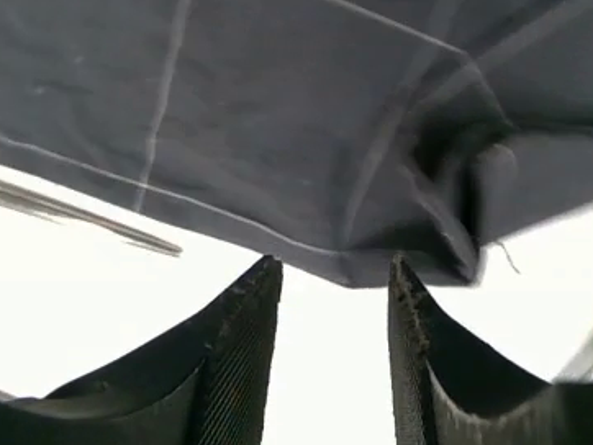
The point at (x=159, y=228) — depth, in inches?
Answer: 11.3 in.
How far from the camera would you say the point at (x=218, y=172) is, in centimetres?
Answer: 27.0 cm.
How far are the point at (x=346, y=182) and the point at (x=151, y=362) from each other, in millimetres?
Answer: 184 mm.
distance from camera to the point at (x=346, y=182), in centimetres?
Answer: 26.6 cm.
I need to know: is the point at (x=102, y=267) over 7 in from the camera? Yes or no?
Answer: Yes.
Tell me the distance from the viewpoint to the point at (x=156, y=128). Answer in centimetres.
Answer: 26.2 cm.
